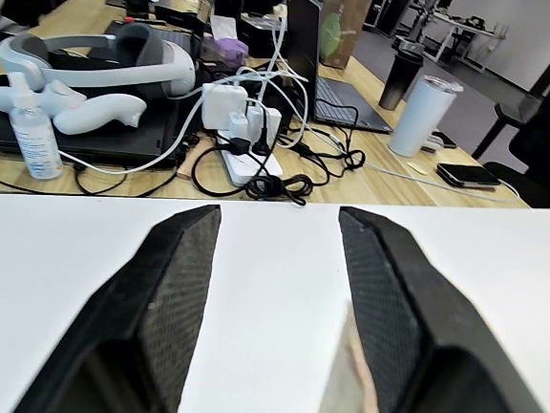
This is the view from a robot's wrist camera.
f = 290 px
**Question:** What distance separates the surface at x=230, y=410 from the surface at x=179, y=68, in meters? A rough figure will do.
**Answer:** Estimated: 0.53 m.

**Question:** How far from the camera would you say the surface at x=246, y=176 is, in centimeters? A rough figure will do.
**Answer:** It's 48 cm away.

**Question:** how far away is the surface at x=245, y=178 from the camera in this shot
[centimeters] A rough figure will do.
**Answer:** The camera is 48 cm from the surface at x=245, y=178.

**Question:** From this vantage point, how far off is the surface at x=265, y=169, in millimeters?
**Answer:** Roughly 495 mm.

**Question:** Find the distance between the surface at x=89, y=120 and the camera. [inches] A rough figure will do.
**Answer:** Approximately 17 in.

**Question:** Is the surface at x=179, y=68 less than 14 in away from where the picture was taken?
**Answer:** no

